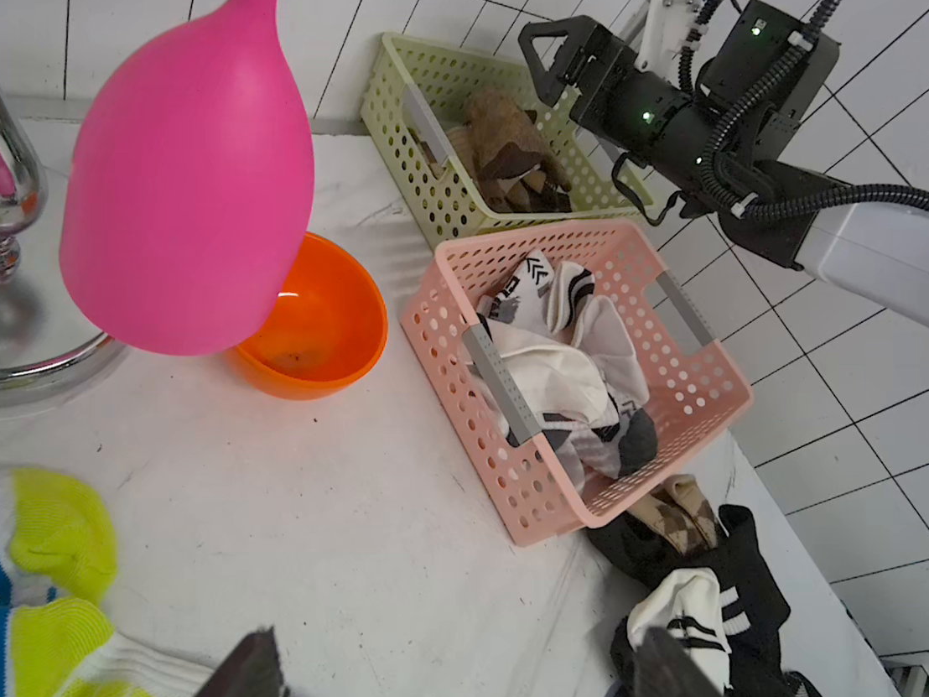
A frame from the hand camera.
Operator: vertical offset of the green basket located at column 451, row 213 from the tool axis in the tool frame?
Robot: Down by 4.7 centimeters.
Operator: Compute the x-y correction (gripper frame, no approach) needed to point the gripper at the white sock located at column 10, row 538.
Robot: Left by 19.4 centimeters, down by 10.5 centimeters.
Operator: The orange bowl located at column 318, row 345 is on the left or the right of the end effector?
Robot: Left.
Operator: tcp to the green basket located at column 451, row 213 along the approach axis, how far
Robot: 42.0 centimeters.
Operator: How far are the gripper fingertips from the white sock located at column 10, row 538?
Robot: 25.4 centimeters.
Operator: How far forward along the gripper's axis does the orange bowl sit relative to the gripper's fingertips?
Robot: 28.1 centimeters.
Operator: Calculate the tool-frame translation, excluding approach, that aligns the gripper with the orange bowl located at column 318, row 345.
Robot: Left by 8.2 centimeters, down by 9.5 centimeters.
